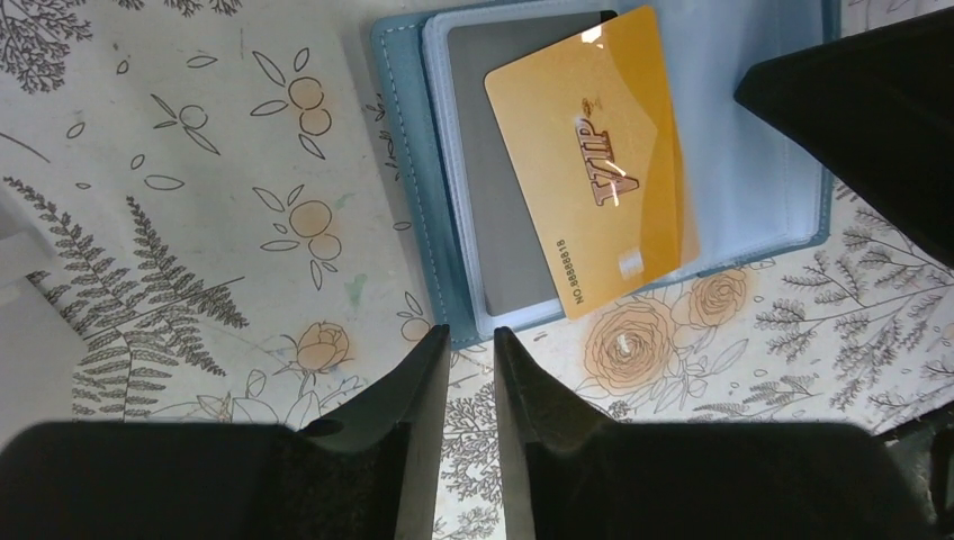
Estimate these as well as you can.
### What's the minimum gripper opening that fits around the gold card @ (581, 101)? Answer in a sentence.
To grasp the gold card @ (581, 101), the gripper must open about 5 cm.

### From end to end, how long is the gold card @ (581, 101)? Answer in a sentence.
The maximum extent of the gold card @ (581, 101) is roughly 8 cm.

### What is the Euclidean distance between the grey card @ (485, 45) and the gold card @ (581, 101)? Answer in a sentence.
From the grey card @ (485, 45) to the gold card @ (581, 101) it is 3 cm.

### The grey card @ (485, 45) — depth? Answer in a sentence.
Relative to the camera, the grey card @ (485, 45) sits at a depth of 13 cm.

